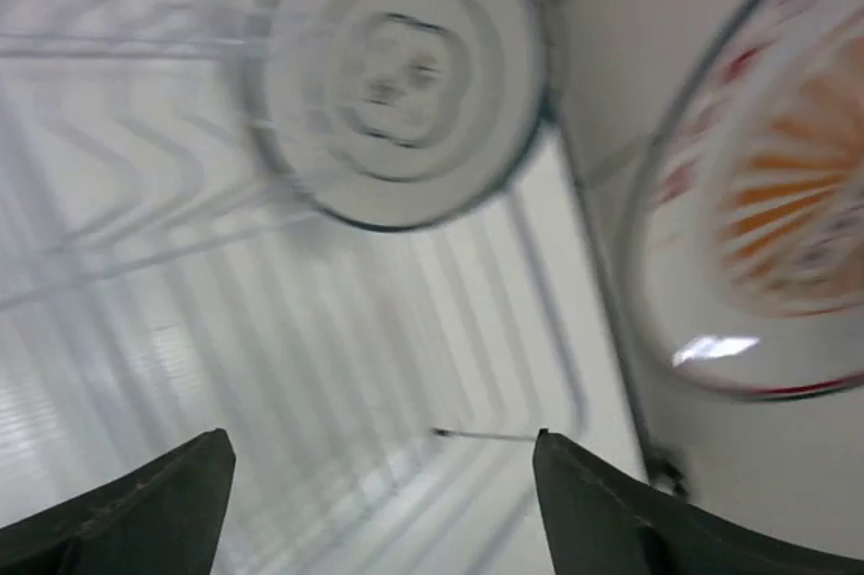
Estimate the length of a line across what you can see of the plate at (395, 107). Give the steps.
True size ≈ 18.9 cm
Edges: (249, 114), (540, 114)
Size in the image = 540 − 249 = 291 px
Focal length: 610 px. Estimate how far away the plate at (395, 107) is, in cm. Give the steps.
Depth = focal length × true size ÷ size in the image = 610 × 18.9 ÷ 291 = 39.6 cm
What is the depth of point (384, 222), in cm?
38.8
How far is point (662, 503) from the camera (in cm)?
9.5
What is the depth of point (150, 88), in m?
0.339
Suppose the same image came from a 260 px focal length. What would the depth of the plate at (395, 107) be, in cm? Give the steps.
Depth = focal length × true size ÷ size in the image = 260 × 18.9 ÷ 291 = 16.9 cm
